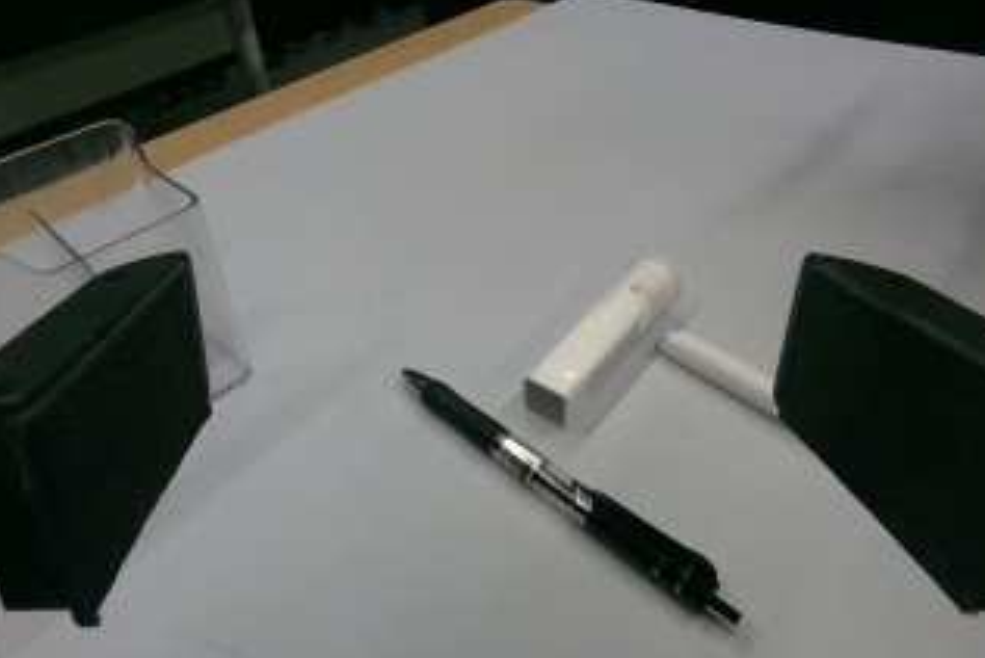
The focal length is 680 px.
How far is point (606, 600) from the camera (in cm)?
20.6
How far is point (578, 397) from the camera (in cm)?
25.2
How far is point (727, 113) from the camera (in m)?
0.45
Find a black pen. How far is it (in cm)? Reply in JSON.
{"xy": [668, 562], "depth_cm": 20.5}
